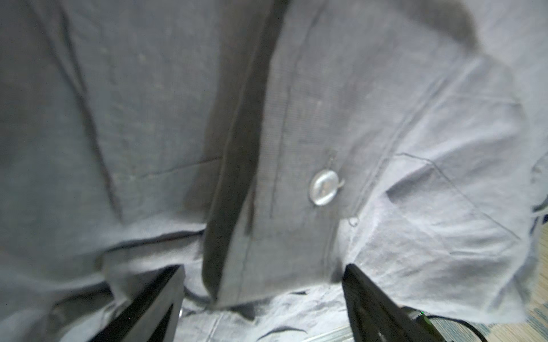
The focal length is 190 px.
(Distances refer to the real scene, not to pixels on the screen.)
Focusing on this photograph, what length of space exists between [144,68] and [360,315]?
11.4 cm

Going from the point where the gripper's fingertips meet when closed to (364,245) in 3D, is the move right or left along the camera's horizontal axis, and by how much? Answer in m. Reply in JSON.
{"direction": "right", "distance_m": 0.069}

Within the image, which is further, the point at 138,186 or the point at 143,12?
the point at 138,186

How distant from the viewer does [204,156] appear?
0.225 ft

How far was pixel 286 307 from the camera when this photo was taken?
4.97 inches

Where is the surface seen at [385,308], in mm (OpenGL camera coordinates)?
(41, -45, -64)

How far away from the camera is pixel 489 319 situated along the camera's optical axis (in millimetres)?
155

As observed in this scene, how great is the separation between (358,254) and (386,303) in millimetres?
69

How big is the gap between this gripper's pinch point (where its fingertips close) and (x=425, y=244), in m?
0.12

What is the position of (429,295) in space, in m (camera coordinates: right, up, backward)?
(0.136, -0.099, -0.156)

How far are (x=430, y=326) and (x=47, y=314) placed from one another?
606 mm

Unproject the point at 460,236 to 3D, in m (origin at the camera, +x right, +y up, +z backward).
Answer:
(0.127, -0.043, -0.123)

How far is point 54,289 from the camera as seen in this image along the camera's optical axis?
77 millimetres

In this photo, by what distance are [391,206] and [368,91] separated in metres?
0.08

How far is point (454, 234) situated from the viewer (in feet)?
0.40

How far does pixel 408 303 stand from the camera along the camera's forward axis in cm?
15.9

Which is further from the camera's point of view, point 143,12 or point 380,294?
point 380,294

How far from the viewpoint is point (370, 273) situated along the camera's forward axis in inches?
5.44

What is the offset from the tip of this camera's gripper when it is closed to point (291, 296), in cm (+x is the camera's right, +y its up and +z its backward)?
(1.9, -2.6, -2.7)

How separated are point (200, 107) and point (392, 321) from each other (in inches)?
3.43

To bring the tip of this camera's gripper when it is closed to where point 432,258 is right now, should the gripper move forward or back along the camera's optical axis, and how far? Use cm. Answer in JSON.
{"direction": "forward", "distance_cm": 4.7}

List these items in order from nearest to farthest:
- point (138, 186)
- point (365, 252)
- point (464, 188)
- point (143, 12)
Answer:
point (143, 12), point (138, 186), point (464, 188), point (365, 252)

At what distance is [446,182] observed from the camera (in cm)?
9.4

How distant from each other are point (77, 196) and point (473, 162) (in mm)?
158

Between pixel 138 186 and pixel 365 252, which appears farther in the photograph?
pixel 365 252

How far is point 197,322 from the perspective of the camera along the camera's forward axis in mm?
112

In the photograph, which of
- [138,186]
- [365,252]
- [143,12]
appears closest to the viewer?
[143,12]
